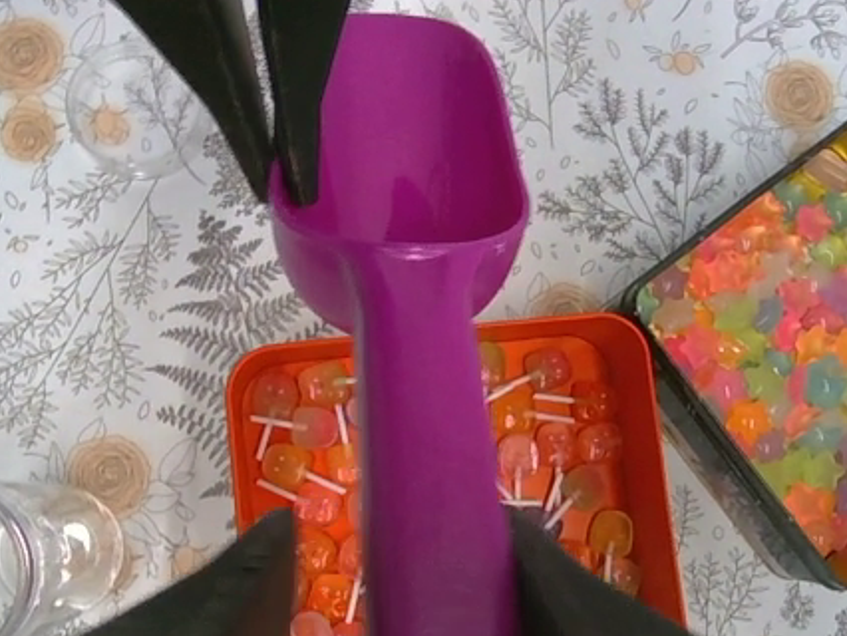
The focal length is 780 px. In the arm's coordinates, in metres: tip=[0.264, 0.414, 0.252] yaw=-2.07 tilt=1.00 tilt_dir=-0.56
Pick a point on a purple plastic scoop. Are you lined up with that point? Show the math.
Purple plastic scoop: at (404, 247)
Where the gripper would land if lowered straight down: (395, 524)
Offset right in the image: about 0.001 m
Offset up in the image: about 0.052 m
Image right, in the arm's axes = (cos(yaw), sin(yaw)) = (cos(-2.07), sin(-2.07)) = (-0.479, -0.878)
Image up, in the arm's axes = (-sin(yaw), cos(yaw)) = (0.878, -0.479)
Move = offset right * image right + offset up * image up = 0.001 * (-0.479, -0.878) + 0.052 * (0.878, -0.479) = (0.045, -0.026) m
New position = tip + move = (0.264, 0.414) + (0.045, -0.026) = (0.309, 0.388) m
Distance to move = sqrt(0.045^2 + (-0.026)^2) = 0.052 m
Lined up (within 0.02 m)? 0.052 >= 0.02, so no
